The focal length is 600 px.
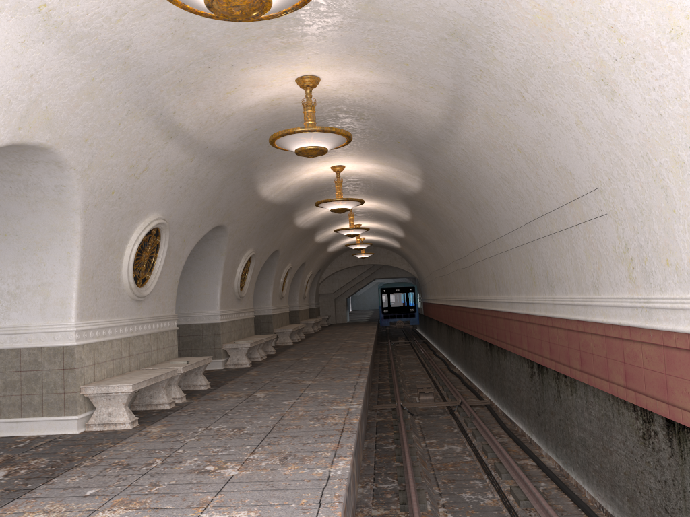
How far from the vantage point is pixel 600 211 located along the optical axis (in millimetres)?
5361

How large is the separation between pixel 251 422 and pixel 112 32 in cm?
422

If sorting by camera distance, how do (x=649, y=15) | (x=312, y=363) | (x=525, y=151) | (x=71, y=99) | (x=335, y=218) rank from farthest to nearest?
(x=335, y=218) → (x=312, y=363) → (x=525, y=151) → (x=71, y=99) → (x=649, y=15)

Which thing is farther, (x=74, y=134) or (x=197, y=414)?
(x=197, y=414)

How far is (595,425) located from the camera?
21.2 ft

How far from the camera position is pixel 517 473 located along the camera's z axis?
718 centimetres

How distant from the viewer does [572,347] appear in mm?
6794

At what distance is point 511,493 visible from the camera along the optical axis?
22.7ft

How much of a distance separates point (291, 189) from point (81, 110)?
24.8ft

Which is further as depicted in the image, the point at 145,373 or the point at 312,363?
the point at 312,363

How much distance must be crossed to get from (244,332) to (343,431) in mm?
9140

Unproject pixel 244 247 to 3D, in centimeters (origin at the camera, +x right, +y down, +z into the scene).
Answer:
(-229, -25, 1369)

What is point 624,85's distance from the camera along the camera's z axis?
401cm

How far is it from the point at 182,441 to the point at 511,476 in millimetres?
4076

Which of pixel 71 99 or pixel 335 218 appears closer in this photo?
pixel 71 99

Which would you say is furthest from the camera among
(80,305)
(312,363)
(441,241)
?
(441,241)

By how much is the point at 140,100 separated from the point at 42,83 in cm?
132

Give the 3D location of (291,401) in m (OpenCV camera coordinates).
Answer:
(-0.72, 1.92, 8.01)

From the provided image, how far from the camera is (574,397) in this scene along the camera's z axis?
714 centimetres

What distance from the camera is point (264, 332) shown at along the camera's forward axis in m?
18.7

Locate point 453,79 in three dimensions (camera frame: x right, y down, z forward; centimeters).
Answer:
(112, -186, 619)

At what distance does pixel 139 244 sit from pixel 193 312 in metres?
5.02

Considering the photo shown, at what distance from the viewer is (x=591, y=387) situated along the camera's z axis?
6.53m
